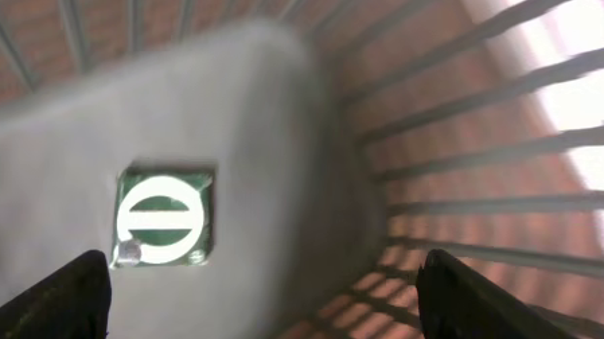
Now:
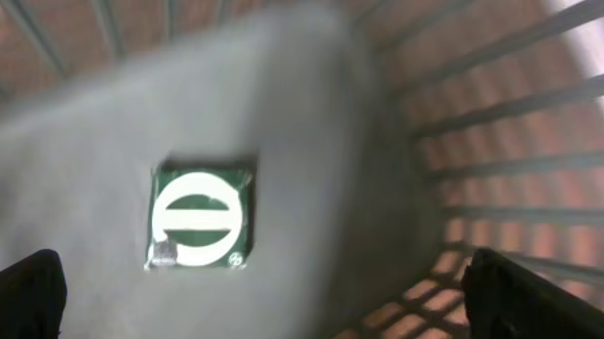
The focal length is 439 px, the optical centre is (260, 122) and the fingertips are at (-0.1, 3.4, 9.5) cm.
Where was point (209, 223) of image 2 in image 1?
[171, 223]
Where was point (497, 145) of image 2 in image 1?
[428, 146]
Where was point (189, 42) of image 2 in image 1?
[151, 57]
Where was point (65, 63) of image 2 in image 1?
[33, 76]
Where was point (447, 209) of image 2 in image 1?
[392, 207]
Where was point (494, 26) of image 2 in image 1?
[427, 38]
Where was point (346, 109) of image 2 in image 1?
[299, 117]
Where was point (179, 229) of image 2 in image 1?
[143, 229]
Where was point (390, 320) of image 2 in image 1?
[341, 310]
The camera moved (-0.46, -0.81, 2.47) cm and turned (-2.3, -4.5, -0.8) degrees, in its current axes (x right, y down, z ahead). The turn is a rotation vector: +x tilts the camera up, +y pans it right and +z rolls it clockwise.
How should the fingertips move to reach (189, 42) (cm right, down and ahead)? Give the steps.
Match in image 1: (151, 57)
Lens distortion: small
Without the rotation = (151, 57) rotated by (2.3, 4.5, 0.8) degrees = (187, 39)
Parallax in y = 39 - 42 = -3 px, too small to triangulate
Depth: about 31.0 cm
Right of the camera = (x - centre x) * depth / focal length = (189 - 260) * 31.0 / 439 = -5.0 cm
Down from the camera = (y - centre y) * depth / focal length = (42 - 122) * 31.0 / 439 = -5.6 cm
Offset = (right, down, depth) - fingertips = (-5.0, -5.6, 31.0) - (-0.1, 3.4, 9.5) = (-4.9, -9.0, 21.5) cm
Would the fingertips close on that exact spot? no
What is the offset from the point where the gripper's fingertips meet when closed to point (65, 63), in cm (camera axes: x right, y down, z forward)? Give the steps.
Match in image 1: (33, 76)
Lens distortion: small
Without the rotation = (33, 76) rotated by (2.3, 4.5, 0.8) degrees = (75, 57)
Parallax in x = 75 - 65 = 10 px
Pixels from centre = 75 - 260 = -185 px
Depth = (focal length * move right - pixels from centre * move ahead) / parallax = (439 * (-0.46) - (-185) * 2.47) / 10 = (-201.94 - (-456.95)) / 10 = 255.01 / 10 = 25.5 cm
Right of the camera = (x - centre x) * depth / focal length = (65 - 260) * 25.5 / 439 = -11.3 cm
Down from the camera = (y - centre y) * depth / focal length = (63 - 122) * 25.5 / 439 = -3.4 cm
Offset = (right, down, depth) - fingertips = (-11.3, -3.4, 25.5) - (-0.1, 3.4, 9.5) = (-11.2, -6.8, 16.0) cm
Would the fingertips close on that exact spot? no
